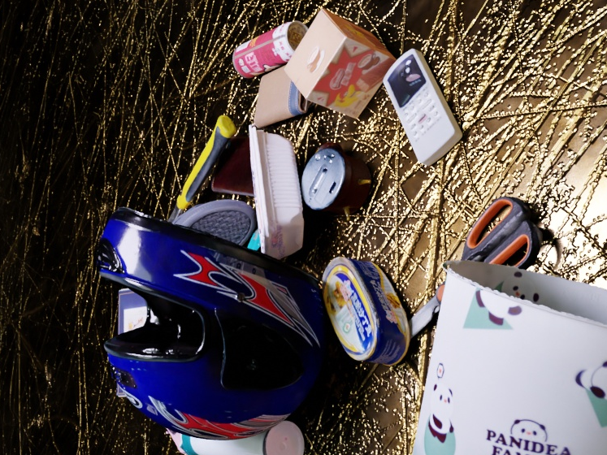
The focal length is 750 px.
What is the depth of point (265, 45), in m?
1.11
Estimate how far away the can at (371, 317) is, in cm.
88.9
